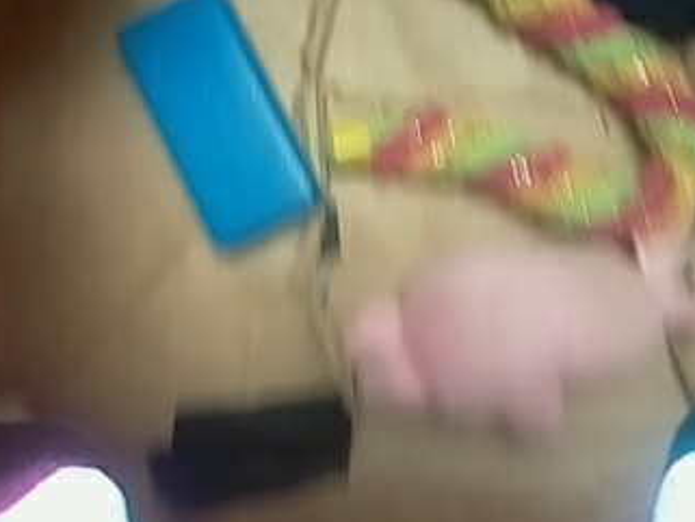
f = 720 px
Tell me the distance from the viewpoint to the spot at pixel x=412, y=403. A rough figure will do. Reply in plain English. Maybe 189 millimeters.
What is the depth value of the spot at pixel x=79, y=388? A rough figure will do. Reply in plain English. Its depth is about 197 millimeters.
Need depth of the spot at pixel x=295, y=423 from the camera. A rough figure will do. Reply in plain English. About 197 millimeters.
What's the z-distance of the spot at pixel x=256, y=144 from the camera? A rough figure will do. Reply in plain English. Estimated at 179 millimeters.
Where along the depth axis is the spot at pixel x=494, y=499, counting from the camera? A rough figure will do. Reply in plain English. I'd estimate 199 millimeters.
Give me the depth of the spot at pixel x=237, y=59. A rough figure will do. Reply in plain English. 179 millimeters or so.
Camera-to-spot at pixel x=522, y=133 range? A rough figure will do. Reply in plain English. That's 192 millimeters.
